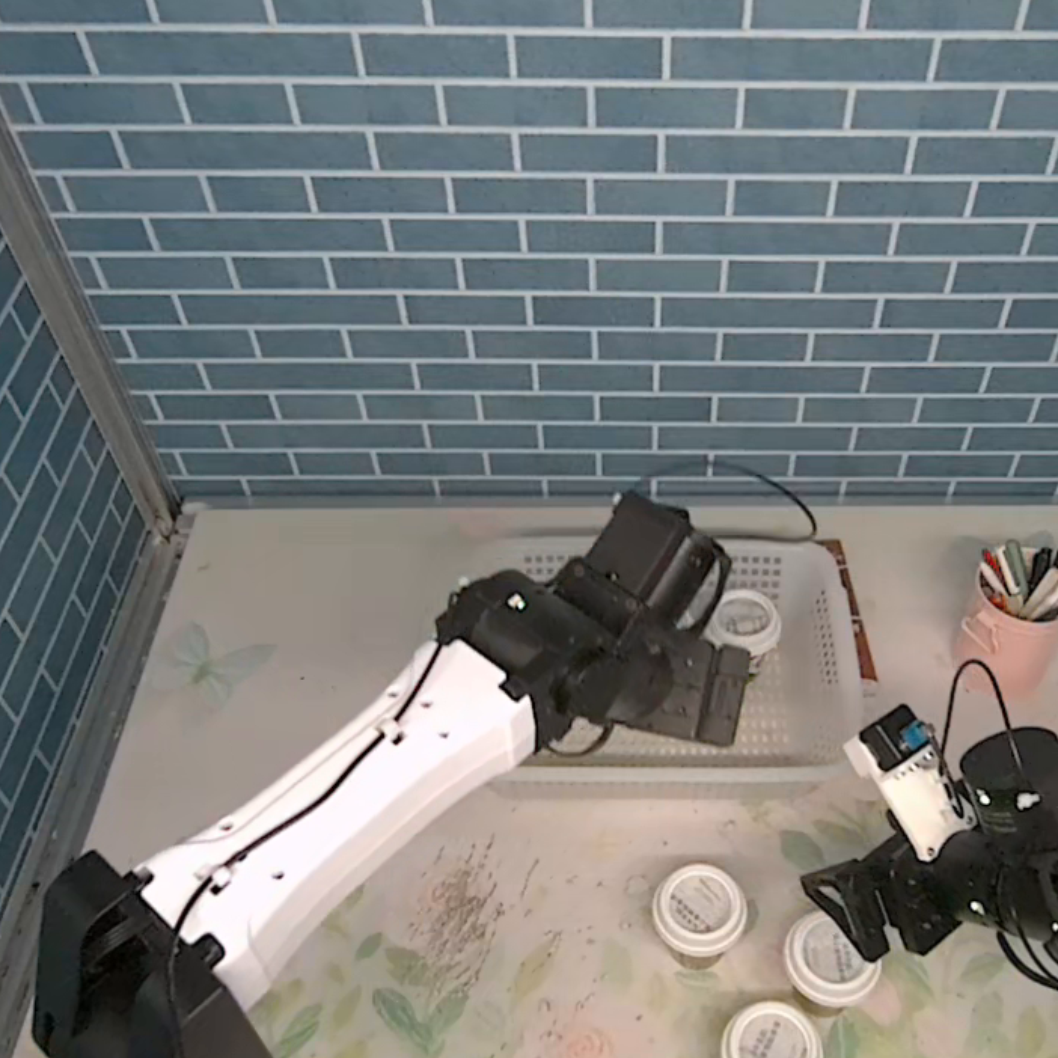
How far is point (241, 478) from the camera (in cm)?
125.0
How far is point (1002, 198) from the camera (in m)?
0.993
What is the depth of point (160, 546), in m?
1.254
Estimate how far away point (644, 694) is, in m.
0.661
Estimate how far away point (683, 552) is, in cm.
61.1
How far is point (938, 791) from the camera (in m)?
0.700
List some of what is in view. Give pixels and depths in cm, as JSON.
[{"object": "yogurt cup bottom", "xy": [772, 1052], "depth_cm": 79.3}, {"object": "yogurt cup", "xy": [697, 914], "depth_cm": 86.3}, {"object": "pens in holder", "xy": [1033, 582], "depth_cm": 103.9}, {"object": "red chopsticks packet", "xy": [865, 650], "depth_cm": 109.1}]
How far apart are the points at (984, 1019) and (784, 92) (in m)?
0.768
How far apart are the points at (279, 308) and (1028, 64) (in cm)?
70.3
